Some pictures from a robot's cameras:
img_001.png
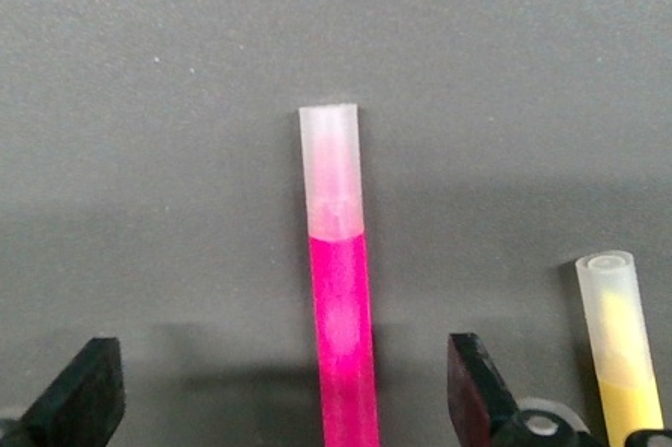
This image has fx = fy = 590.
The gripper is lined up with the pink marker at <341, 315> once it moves 1.5 centimetres right and 2.0 centimetres up.
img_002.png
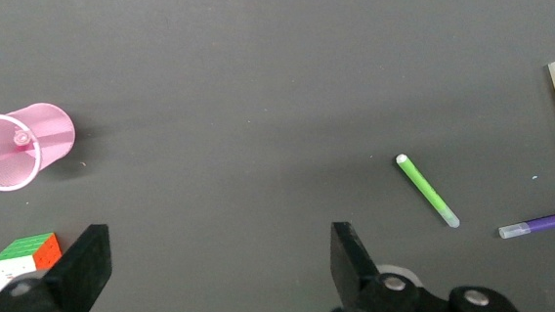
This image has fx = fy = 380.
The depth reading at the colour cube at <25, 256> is 48.4 centimetres.
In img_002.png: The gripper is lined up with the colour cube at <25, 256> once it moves 27.3 centimetres left and 16.2 centimetres down.
